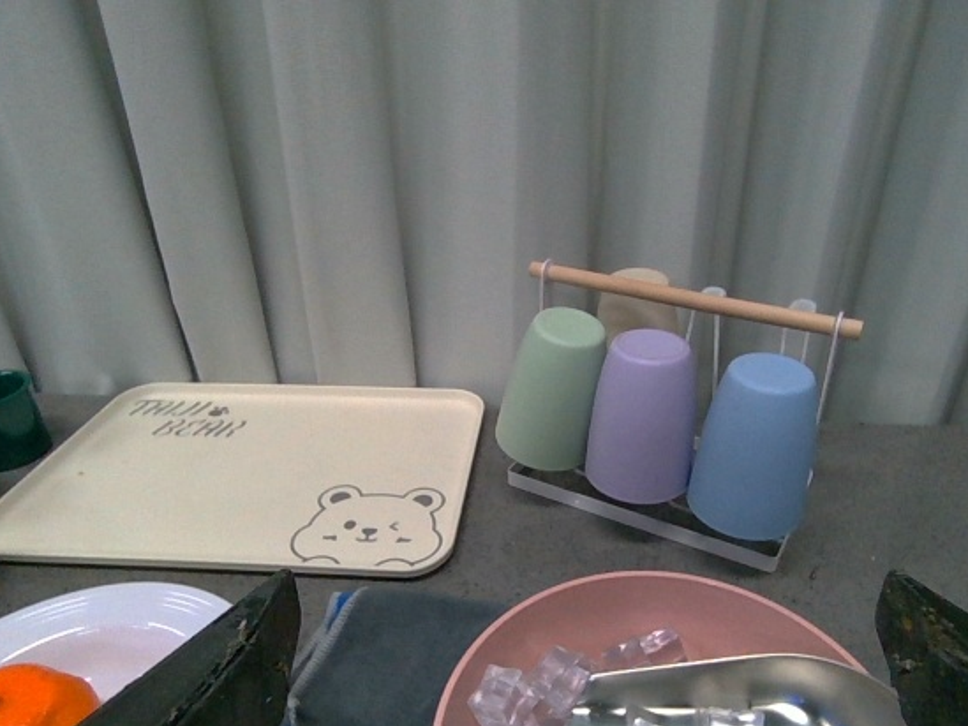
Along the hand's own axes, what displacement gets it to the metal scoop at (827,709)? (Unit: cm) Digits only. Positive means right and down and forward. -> (+12.2, +17.8, +12.0)
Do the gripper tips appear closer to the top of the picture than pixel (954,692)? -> yes
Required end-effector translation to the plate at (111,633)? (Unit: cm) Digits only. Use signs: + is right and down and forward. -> (-26.6, +26.3, +24.1)
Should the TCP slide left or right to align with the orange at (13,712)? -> left
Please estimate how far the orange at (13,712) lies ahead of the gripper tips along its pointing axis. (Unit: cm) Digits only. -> 15.3
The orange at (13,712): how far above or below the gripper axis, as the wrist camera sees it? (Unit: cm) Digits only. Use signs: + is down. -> +22.6
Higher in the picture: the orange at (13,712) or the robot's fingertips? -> the robot's fingertips
